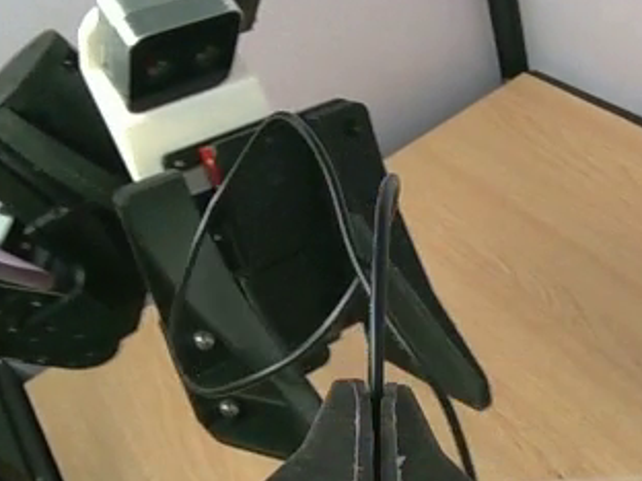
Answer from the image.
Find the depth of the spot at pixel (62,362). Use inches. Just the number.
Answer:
16.4
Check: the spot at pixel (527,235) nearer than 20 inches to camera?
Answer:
No.
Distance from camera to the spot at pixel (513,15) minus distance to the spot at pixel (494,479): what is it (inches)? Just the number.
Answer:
16.5
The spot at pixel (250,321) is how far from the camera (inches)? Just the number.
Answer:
10.8
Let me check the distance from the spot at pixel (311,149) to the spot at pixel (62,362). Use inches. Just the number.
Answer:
7.7
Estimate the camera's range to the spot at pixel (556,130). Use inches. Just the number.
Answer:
36.5
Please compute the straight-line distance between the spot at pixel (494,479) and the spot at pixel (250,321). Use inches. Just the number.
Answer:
16.3
